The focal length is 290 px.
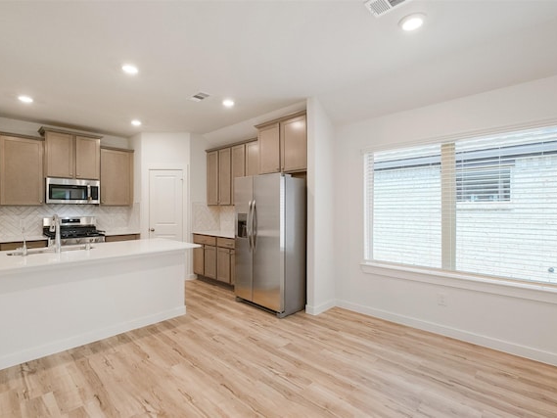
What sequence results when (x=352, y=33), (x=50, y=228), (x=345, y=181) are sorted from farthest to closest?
(x=50, y=228)
(x=345, y=181)
(x=352, y=33)

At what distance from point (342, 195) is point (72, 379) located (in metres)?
3.33

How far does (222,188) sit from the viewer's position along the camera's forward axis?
17.4 ft

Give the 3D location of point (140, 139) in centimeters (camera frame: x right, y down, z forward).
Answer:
(-253, -127, 530)

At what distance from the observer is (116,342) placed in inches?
114

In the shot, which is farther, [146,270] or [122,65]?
[146,270]

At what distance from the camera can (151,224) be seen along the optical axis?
17.2 feet

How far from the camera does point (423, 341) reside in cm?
299

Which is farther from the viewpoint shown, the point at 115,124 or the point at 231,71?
the point at 115,124

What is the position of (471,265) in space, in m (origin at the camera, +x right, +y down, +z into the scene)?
(1.96, 0.58, 3.03)

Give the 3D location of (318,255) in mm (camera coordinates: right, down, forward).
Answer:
(503, 593, 3705)

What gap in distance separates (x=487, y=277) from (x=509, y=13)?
7.39 ft

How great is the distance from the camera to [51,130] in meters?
4.50

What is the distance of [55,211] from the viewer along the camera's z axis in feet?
16.1

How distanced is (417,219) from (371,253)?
698 millimetres

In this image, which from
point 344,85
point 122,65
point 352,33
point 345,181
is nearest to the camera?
point 352,33

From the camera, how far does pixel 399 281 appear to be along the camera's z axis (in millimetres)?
3450

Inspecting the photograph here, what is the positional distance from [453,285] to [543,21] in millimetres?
2332

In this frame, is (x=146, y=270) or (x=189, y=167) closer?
(x=146, y=270)

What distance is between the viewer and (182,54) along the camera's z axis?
8.56 ft

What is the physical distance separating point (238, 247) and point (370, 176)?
2.00m

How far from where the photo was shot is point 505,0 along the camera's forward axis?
1.97 meters

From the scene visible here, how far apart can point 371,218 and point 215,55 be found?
2.57 meters
